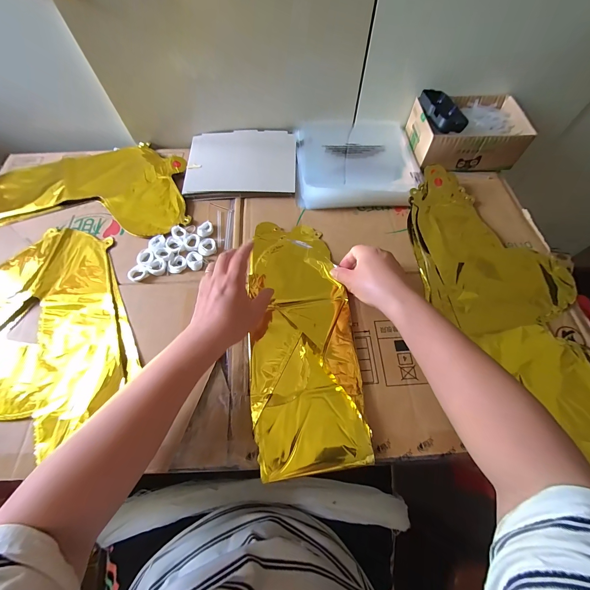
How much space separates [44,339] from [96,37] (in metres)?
0.501

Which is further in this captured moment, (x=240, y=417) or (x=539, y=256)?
(x=539, y=256)

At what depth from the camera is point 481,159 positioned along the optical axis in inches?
20.08

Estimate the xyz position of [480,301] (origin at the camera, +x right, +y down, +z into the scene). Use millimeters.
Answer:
(276, 10, 407)

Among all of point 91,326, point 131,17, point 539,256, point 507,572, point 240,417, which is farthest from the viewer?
point 131,17

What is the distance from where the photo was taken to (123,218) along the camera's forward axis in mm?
482

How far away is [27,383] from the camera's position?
0.356 metres

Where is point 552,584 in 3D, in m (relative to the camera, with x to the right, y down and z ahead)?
(0.164, 0.185, 0.175)

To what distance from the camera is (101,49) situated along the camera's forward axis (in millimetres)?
478

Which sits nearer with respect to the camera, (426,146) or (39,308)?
(39,308)

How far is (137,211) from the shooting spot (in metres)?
0.488

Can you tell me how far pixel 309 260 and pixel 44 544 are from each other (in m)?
0.389

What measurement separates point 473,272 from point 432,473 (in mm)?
396

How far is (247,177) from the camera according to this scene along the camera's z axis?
520 mm

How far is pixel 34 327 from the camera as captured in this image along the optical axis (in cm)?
39.5

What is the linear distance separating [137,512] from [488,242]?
0.720 m

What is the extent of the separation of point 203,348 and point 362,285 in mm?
199

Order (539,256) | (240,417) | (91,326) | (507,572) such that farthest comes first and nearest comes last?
(539,256) > (91,326) > (240,417) > (507,572)

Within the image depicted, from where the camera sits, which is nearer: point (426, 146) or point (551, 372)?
point (551, 372)

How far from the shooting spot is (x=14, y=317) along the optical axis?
40.3cm

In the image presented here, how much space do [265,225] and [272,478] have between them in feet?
1.195

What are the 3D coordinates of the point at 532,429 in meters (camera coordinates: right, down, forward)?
(0.203, 0.115, 0.234)

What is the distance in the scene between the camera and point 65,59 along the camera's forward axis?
2.721ft
